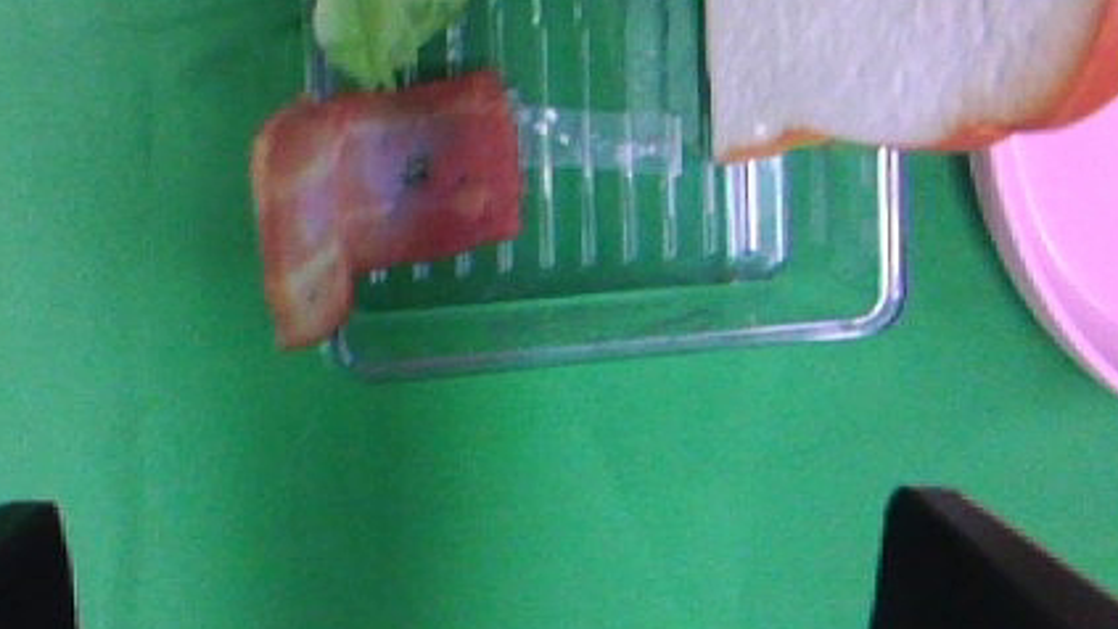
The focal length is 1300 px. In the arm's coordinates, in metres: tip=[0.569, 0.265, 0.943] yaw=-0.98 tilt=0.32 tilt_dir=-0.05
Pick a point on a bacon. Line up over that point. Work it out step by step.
Bacon: pixel (366, 178)
Spot straight below the gripper: (326, 337)
Gap right in the image ≈ 0.017 m
Gap up in the image ≈ 0.026 m
Image right, in the arm's axes = (cos(yaw), sin(yaw)) = (cos(-0.98), sin(-0.98)) = (0.557, -0.830)
Image up, in the arm's axes = (-sin(yaw), cos(yaw)) = (0.830, 0.557)
Move = gap right * image right + gap up * image up = 0.017 * (0.557, -0.830) + 0.026 * (0.830, 0.557) = (0.031, 0.000) m
Target = tip + move = (0.569, 0.265) + (0.031, 0.000) = (0.600, 0.265) m
Distance to move = sqrt(0.031^2 + 0.000^2) = 0.031 m
Already lined up (within 0.02 m)? 0.031 >= 0.02, so no
